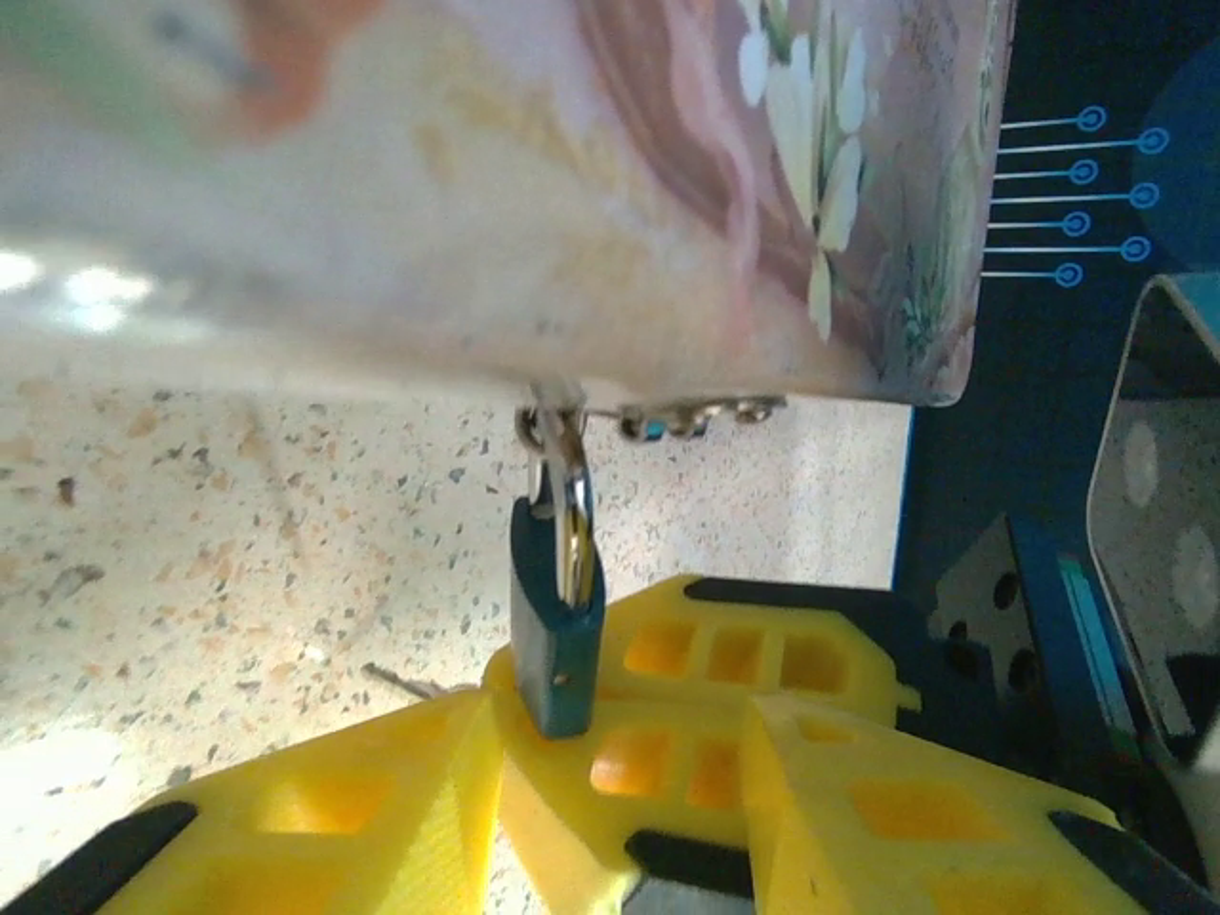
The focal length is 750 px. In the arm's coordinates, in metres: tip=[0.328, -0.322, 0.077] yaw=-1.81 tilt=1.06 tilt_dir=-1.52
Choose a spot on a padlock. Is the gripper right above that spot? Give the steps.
Padlock: at (557, 610)
Where the gripper would land: (528, 697)
Error right in the picture ≈ 0.001 m
Error up in the picture ≈ 0.013 m
Picture right, in the arm's axes = (cos(yaw), sin(yaw)) = (cos(-1.81), sin(-1.81)) = (-0.237, -0.972)
Picture up, in the arm's axes = (-sin(yaw), cos(yaw)) = (0.972, -0.237)
Move = error right × picture right + error up × picture up = 0.001 × (-0.237, -0.972) + 0.013 × (0.972, -0.237) = (0.012, -0.004) m
Goal = tip + move = (0.328, -0.322) + (0.012, -0.004) = (0.340, -0.326) m
Distance to move = √(0.012² + (-0.004)²) = 0.013 m
Lined up (within 0.02 m)? 0.013 < 0.02, so yes
